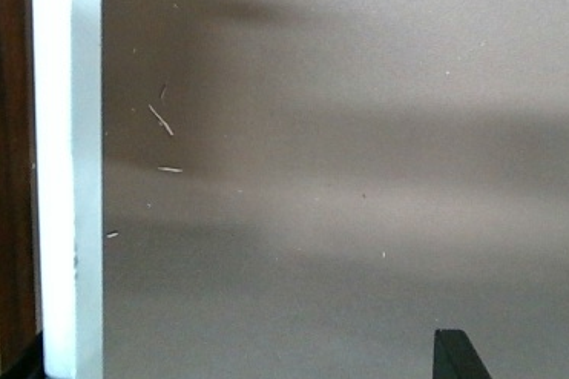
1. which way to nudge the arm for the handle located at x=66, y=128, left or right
left
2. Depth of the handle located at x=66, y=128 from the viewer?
108 mm
